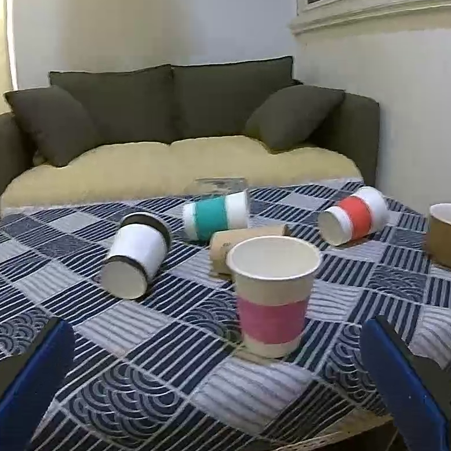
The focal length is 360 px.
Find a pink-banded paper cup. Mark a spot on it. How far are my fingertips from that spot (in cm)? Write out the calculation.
Where the fingertips would meet: at (218, 314), depth ≈ 13.1 cm
Pink-banded paper cup: at (273, 294), depth ≈ 26.3 cm
Ahead = object depth - fingertip depth = 26.3 - 13.1 = 13.2 cm
Right of the fingertips ≈ 4.1 cm
Down from the fingertips ≈ 2.0 cm
Total distance = sqrt(ahead^2 + right^2 + down^2) = sqrt(13.2^2 + 4.1^2 + 2.0^2) = 14.0 cm
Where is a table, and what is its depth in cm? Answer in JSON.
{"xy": [125, 384], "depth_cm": 26.8}
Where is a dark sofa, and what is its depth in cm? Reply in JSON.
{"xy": [171, 134], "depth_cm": 148.9}
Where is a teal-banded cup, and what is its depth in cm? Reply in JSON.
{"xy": [216, 217], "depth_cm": 49.4}
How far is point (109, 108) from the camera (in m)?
1.357
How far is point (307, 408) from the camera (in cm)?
28.2
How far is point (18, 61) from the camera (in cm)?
139.5
